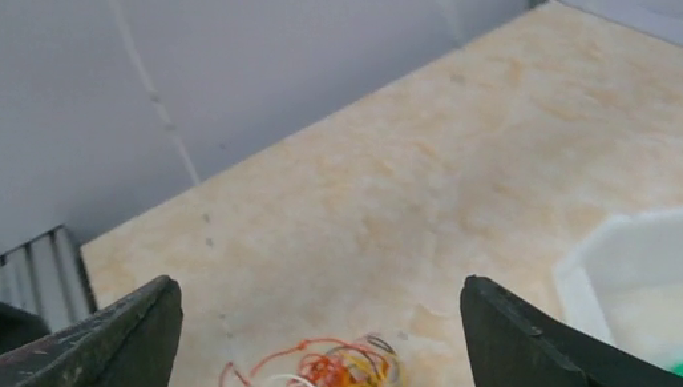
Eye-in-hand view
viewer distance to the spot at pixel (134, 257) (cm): 61.0
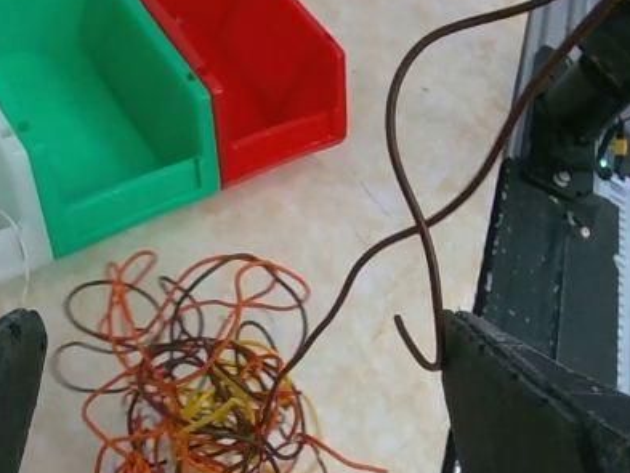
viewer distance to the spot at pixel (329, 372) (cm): 45.1
